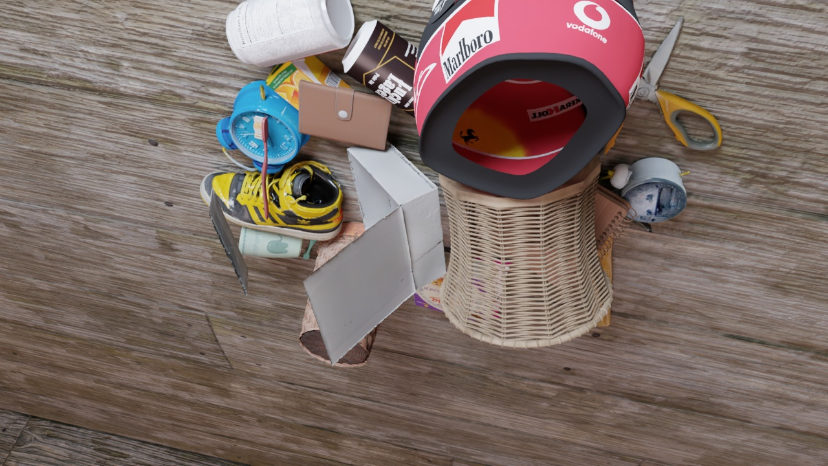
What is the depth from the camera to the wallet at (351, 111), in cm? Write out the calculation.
Opposite edges: (298, 104), (388, 125)
Physical span parallel to the image plane ~ 12.1 cm
Apparent span = sqrt((388 - 298)**2 + (125 - 104)**2) = 92 px
Focal length ~ 590 px
Distance = focal length * physical span / apparent span = 590 * 12.1 / 92 = 77.6 cm
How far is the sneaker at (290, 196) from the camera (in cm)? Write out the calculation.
Opposite edges: (200, 194), (343, 194)
Physical span parallel to the image plane ~ 22.6 cm
Apparent span = 343 - 200 = 143 px
Distance = focal length * physical span / apparent span = 590 * 22.6 / 143 = 93.2 cm
